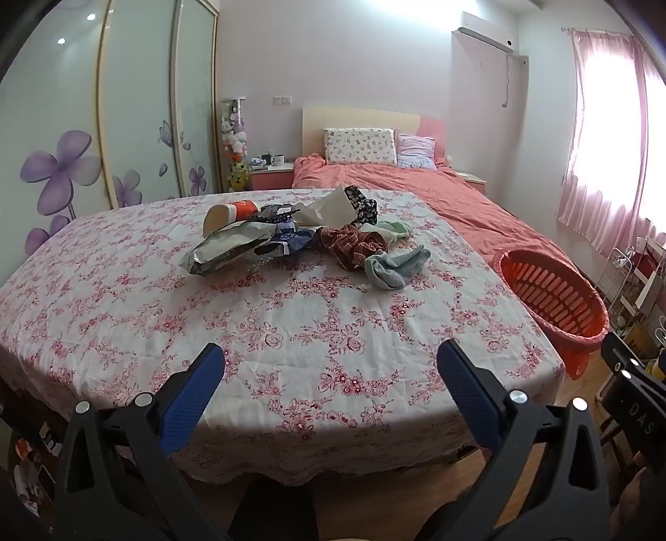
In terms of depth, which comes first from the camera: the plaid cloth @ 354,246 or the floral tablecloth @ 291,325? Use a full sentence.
Between the plaid cloth @ 354,246 and the floral tablecloth @ 291,325, the one more in the foreground is the floral tablecloth.
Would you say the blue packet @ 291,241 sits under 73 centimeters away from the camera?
yes
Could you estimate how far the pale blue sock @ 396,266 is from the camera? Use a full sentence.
The camera is separated from the pale blue sock @ 396,266 by 32.8 centimeters.
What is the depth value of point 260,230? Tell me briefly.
Measured from the camera, point 260,230 is 29.8 centimeters away.
